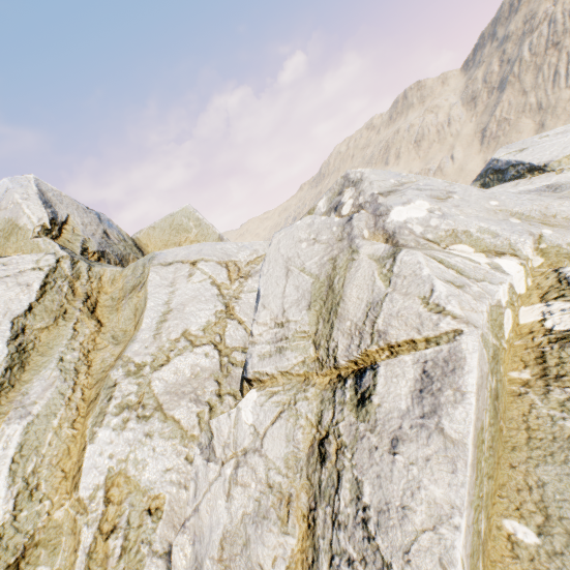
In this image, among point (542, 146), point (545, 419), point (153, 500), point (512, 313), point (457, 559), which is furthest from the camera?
point (542, 146)

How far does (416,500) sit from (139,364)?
564cm

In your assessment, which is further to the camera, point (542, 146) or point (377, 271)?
point (542, 146)

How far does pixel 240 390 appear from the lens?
23.0 feet

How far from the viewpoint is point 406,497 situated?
10.8 feet

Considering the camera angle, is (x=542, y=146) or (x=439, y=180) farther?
(x=542, y=146)

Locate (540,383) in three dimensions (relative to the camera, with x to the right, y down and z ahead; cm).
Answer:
(280, 107, 382)

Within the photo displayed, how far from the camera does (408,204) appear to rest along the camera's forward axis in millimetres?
5509

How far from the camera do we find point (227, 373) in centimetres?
718

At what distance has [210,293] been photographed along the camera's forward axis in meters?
8.21

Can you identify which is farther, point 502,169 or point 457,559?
point 502,169

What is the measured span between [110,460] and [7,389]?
252 centimetres

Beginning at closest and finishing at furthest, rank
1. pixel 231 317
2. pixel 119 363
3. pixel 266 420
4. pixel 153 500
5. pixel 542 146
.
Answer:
pixel 266 420 < pixel 153 500 < pixel 119 363 < pixel 231 317 < pixel 542 146

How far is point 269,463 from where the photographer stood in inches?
188

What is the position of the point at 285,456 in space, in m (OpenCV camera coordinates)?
(-0.01, 2.38, 4.70)

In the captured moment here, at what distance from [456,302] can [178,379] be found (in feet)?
18.0

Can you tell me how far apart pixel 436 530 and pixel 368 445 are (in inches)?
38.0

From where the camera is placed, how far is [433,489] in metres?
3.12

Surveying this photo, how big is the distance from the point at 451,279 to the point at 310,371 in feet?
7.96

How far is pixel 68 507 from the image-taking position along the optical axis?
17.9 ft

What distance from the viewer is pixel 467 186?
19.1 ft

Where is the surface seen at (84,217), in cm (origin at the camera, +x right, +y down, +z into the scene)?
(-682, -229, 1085)

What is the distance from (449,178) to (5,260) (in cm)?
6475
